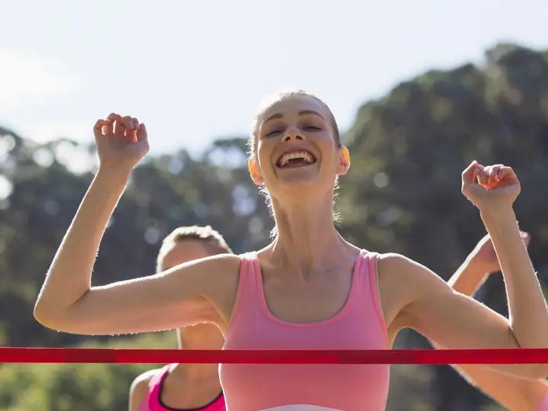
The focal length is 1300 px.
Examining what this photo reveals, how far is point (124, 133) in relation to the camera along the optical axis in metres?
2.96

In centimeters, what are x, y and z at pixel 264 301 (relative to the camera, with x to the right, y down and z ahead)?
(-2, 21, 287)

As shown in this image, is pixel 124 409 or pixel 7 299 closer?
pixel 124 409

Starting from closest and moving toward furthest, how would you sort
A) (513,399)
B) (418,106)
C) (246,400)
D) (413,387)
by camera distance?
1. (246,400)
2. (513,399)
3. (413,387)
4. (418,106)

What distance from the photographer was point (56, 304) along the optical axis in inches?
112

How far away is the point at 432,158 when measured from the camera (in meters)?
36.4

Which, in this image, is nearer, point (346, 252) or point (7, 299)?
point (346, 252)

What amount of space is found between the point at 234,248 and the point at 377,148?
7.85 m

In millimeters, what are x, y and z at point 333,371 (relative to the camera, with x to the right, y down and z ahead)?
(126, 350, 2745)

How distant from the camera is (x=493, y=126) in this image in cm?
3735

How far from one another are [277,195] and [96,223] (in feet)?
1.35

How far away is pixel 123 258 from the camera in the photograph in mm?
43273

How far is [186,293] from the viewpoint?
2931 millimetres

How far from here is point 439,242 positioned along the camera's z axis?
34.0m

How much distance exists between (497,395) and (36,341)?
113ft

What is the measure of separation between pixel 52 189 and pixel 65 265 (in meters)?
39.9

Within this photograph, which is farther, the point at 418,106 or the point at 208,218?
the point at 208,218

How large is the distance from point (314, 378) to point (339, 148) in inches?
22.8

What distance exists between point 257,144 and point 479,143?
34.6 metres

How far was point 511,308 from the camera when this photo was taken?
2831mm

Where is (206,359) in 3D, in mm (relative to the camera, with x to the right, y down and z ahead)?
(-142, 324, 2748)

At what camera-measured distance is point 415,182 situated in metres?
35.8

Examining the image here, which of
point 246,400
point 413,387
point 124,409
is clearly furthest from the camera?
point 413,387
